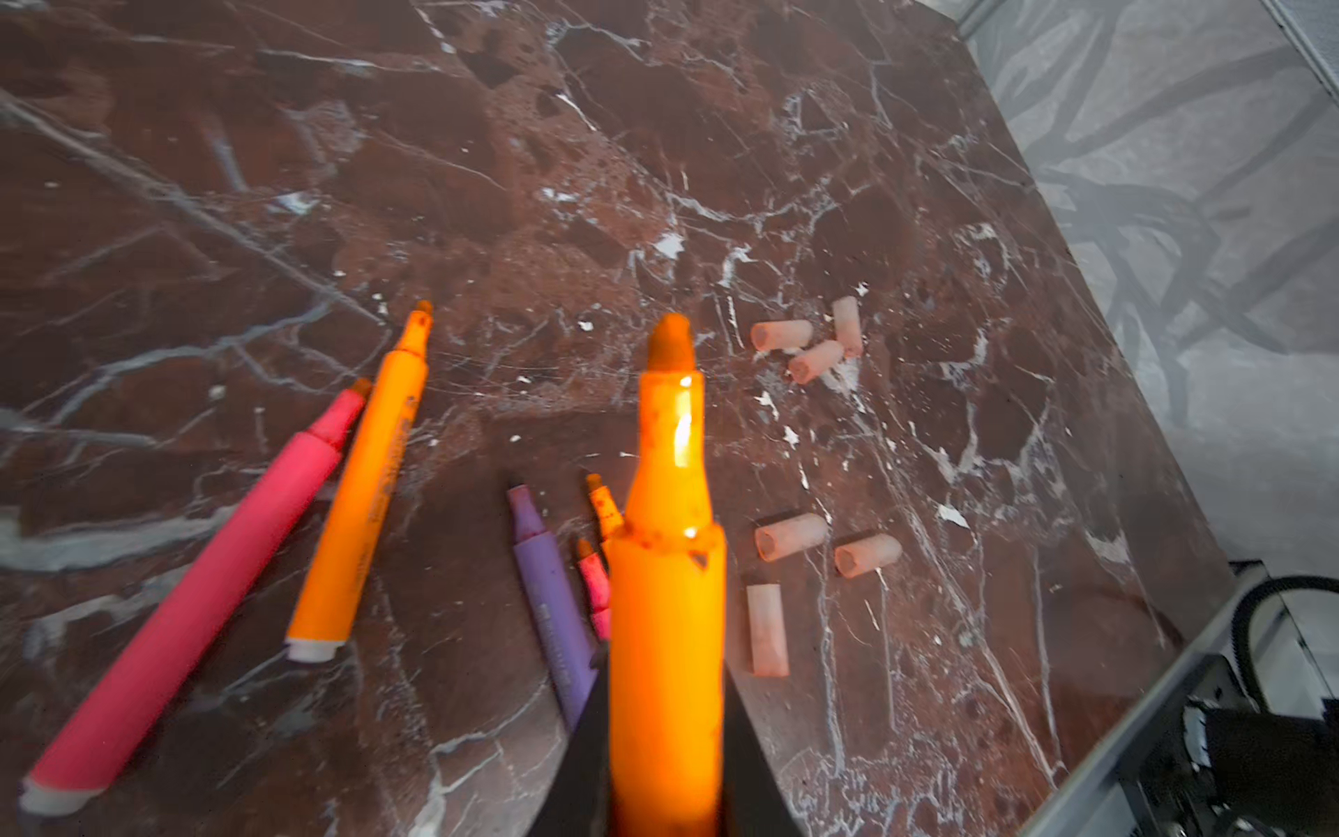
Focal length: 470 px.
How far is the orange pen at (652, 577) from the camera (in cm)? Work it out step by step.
Physical span ≈ 1.4 cm
Endpoints: (610, 580), (726, 573)
Span in the image = √((726 − 610)² + (580 − 573)²) = 116 px
Depth = focal length × physical span / span in the image = 470 × 1.4 / 116 = 5.7 cm
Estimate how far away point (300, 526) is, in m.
0.158
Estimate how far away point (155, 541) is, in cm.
14.2
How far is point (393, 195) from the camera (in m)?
0.209
